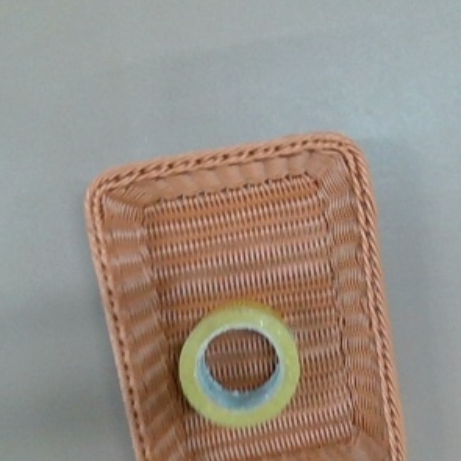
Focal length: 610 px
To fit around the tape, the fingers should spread 11 cm.
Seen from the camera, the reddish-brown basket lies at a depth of 57 cm.
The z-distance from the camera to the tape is 57 cm.
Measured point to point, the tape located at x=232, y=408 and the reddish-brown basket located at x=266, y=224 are 18 cm apart.
